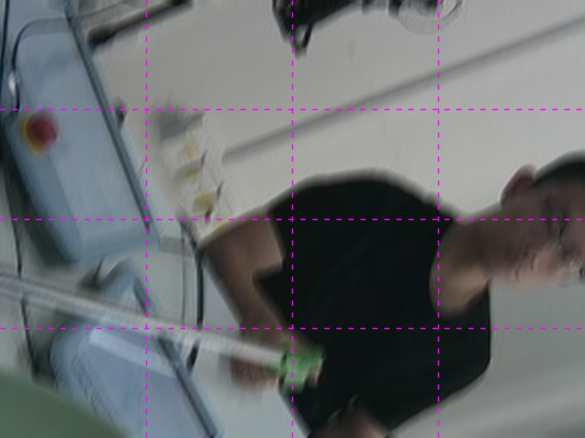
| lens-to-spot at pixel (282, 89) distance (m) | 2.47 |
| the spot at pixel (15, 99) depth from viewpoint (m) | 0.86 |
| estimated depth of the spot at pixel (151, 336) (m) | 0.95 |
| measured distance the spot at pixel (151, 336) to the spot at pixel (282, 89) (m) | 1.60 |
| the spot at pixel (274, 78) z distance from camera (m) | 2.46 |
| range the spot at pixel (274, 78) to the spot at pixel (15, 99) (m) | 1.64 |
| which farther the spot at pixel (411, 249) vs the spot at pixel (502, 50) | spot at pixel (502, 50) |
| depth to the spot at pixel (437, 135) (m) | 2.49 |
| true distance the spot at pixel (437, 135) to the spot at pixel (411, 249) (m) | 0.95 |
